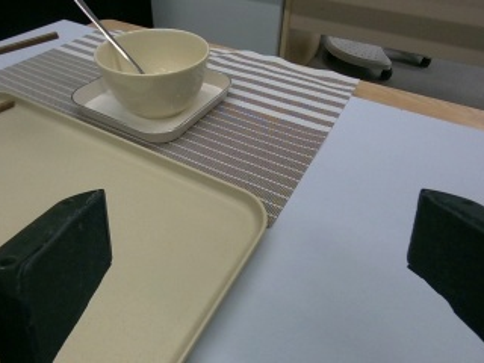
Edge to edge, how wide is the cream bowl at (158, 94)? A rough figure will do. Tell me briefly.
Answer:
10 centimeters, roughly.
